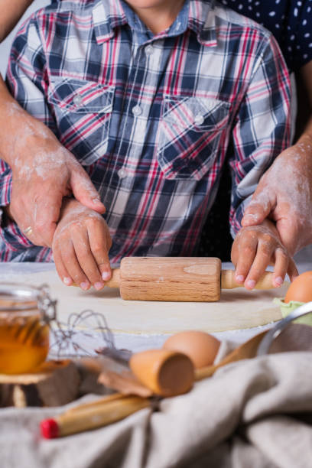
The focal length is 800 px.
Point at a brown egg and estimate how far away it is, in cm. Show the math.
Pixel: (194, 346)
Opposite edges: (167, 339), (216, 352)
Size in the image = √((216 - 167)² + (352 - 339)²) = 51 px
True size ≈ 5.1 cm
Depth = focal length · true size / size in the image = 800 · 5.1 / 51 = 80.0 cm
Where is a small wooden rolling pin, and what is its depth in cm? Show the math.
Pixel: (176, 278)
Opposite edges: (107, 281), (271, 280)
Size in the image = √((271 - 107)² + (281 - 280)²) = 164 px
True size ≈ 22.5 cm
Depth = focal length · true size / size in the image = 800 · 22.5 / 164 = 109.8 cm
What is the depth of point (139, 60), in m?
1.43
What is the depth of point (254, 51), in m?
1.45
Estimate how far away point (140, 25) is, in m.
1.41
